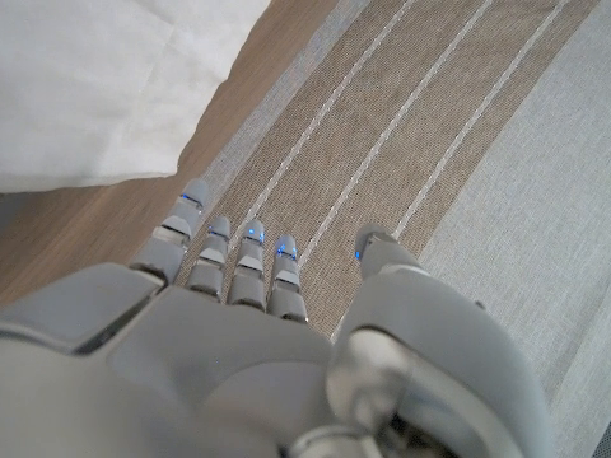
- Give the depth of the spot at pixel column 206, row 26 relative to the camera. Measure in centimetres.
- Depth: 22.9cm.
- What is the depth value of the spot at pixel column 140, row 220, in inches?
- Estimated at 13.6in.
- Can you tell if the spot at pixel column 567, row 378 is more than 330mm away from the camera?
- yes
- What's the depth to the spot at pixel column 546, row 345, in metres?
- 0.531m from the camera.
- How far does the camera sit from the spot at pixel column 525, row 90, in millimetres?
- Roughly 571mm from the viewpoint.
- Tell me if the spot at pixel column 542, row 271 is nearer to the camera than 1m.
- yes
